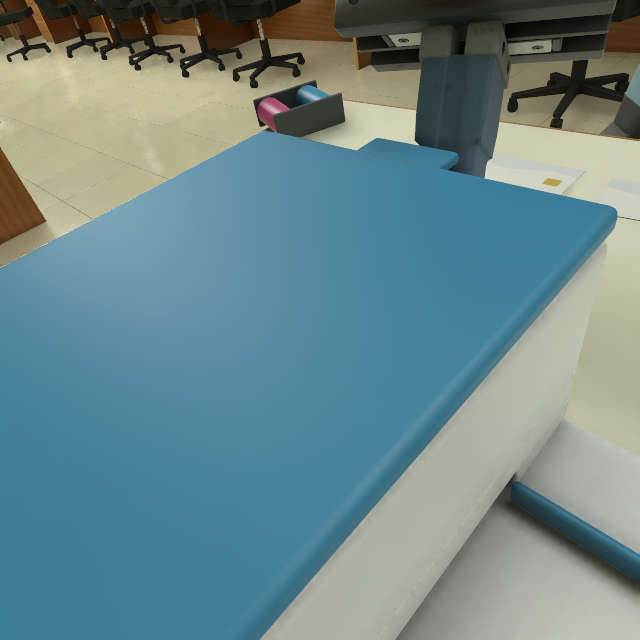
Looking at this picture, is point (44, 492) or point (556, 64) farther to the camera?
point (556, 64)

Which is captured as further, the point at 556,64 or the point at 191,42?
the point at 191,42

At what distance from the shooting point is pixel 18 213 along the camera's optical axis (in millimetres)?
2362

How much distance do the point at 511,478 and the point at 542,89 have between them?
268.8 centimetres

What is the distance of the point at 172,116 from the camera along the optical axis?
3420mm

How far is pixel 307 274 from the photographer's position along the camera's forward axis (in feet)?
0.409

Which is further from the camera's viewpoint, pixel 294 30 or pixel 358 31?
pixel 294 30

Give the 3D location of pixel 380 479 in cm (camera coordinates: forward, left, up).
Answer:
(8.0, -1.0, -2.7)

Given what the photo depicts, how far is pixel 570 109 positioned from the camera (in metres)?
2.369

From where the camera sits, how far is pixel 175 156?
2.829m

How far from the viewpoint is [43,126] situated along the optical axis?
3.817m

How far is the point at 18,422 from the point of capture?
0.339 ft

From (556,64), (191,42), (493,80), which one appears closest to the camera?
(493,80)

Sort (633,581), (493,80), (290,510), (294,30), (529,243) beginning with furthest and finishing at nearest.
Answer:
(294,30) > (493,80) > (633,581) > (529,243) > (290,510)

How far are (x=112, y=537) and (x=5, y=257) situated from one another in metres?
2.615

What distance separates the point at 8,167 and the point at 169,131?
3.815ft

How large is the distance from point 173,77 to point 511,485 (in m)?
4.855

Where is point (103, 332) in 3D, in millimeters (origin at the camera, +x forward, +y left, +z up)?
(122, 54, -3)

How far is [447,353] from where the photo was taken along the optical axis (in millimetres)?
97

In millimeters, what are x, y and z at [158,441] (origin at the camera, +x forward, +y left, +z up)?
(93, 31, -23)

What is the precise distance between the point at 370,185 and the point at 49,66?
7.107 metres

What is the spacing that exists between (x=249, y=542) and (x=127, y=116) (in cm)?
412.4

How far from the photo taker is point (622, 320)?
0.276m
